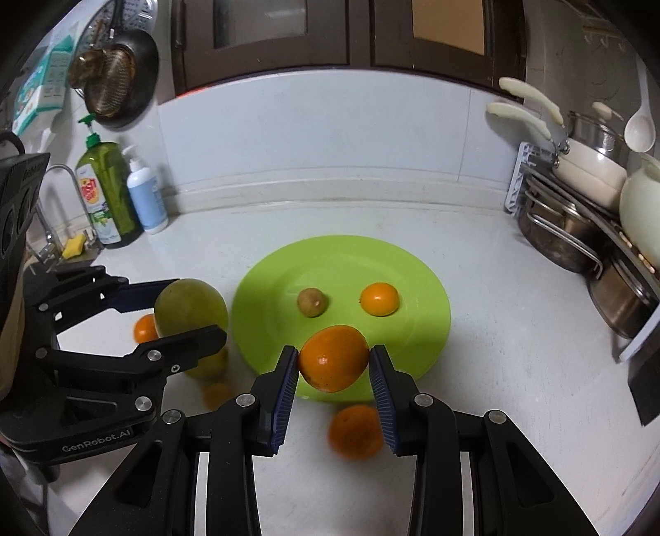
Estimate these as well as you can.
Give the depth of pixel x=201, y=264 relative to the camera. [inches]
12.9 inches
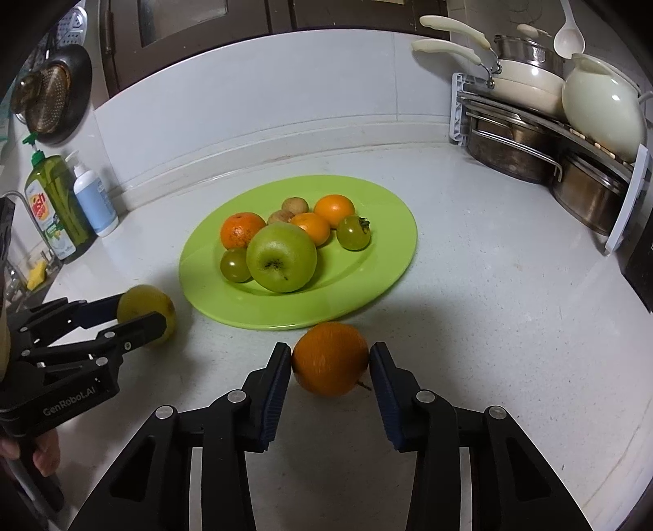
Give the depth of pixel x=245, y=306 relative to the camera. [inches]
6.5 inches
